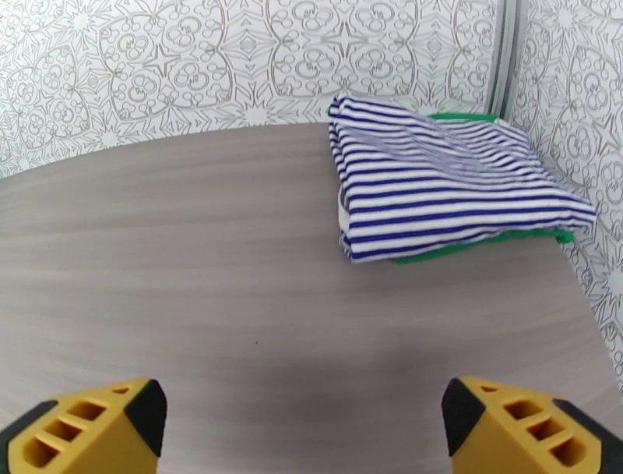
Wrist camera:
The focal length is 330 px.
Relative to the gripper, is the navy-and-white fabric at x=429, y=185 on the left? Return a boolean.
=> False
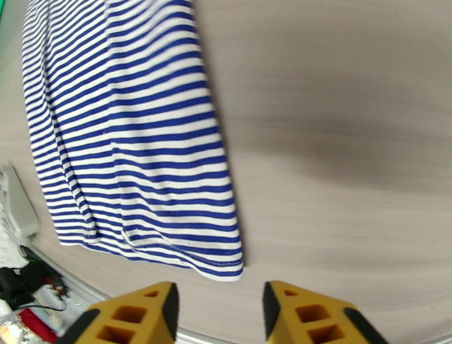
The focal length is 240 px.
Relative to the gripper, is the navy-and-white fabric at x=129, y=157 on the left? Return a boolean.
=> True
